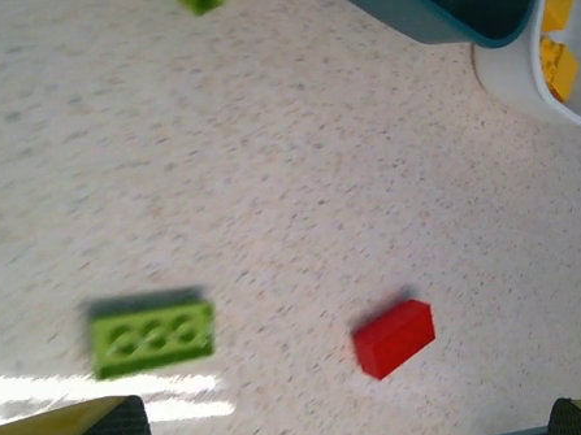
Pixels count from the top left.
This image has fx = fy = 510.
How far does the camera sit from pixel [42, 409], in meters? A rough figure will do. 0.25 meters
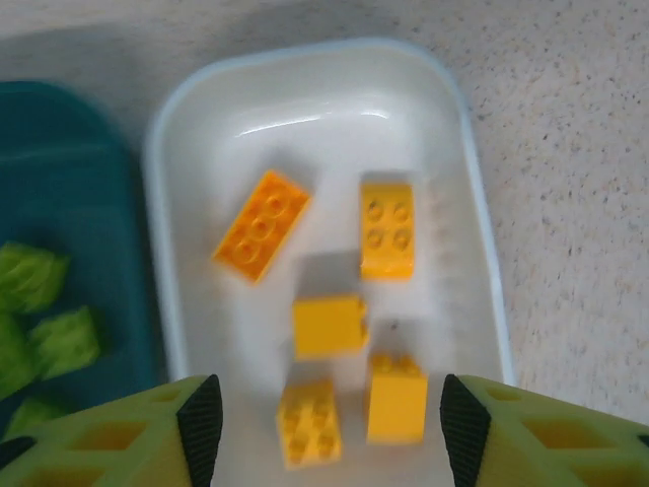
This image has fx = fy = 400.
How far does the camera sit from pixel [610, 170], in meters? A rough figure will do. 0.26 meters
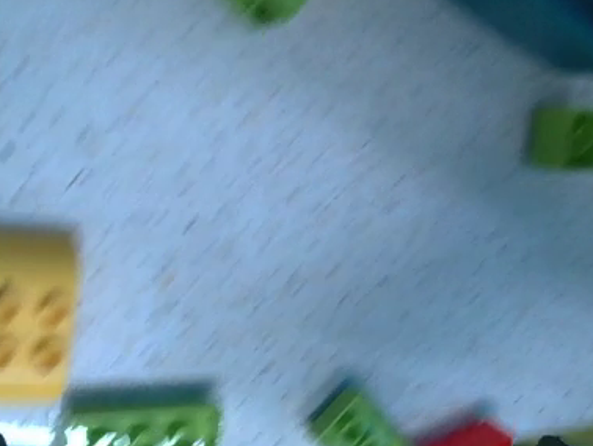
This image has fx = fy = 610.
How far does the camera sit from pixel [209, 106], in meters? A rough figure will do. 0.24 meters
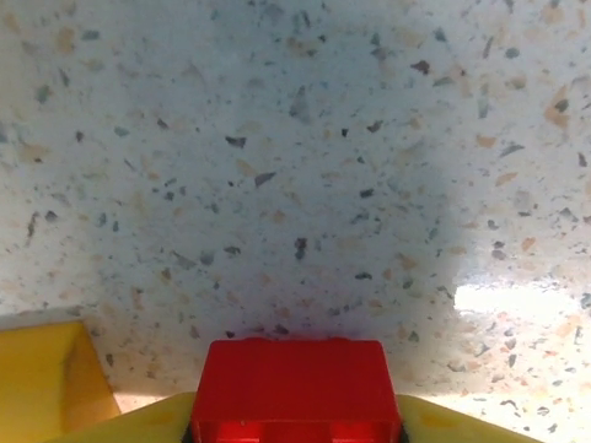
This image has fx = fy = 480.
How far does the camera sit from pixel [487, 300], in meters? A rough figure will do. 0.09 meters
